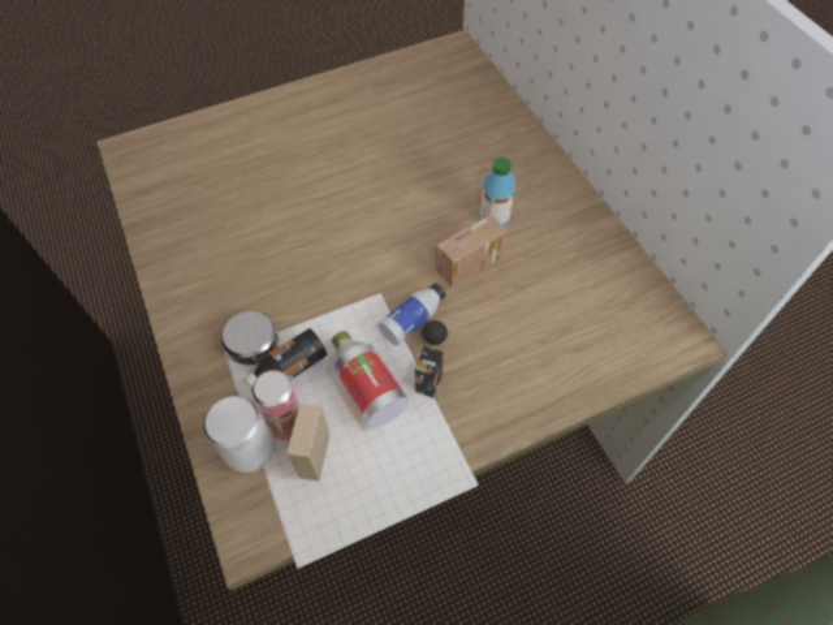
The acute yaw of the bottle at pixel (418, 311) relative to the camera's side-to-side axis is 45 deg.
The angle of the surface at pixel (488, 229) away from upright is 90 deg.
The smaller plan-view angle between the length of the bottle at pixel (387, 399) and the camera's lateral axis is 58 deg.
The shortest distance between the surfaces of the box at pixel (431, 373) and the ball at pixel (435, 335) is 4 cm.
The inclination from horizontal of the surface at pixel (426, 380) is 90 deg.
